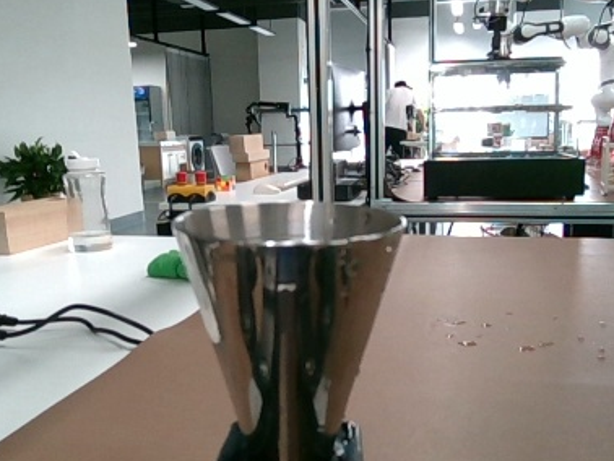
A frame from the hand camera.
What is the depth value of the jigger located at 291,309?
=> 11.3 cm
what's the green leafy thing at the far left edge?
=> a plant
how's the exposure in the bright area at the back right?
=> It's overexposed, with the background there washed out to white.
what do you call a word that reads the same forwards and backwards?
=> a palindrome
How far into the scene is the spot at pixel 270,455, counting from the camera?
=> 12.6 cm
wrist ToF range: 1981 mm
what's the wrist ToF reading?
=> 1981 mm
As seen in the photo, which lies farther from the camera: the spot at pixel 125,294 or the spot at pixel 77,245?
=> the spot at pixel 77,245
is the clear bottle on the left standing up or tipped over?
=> It's standing upright.
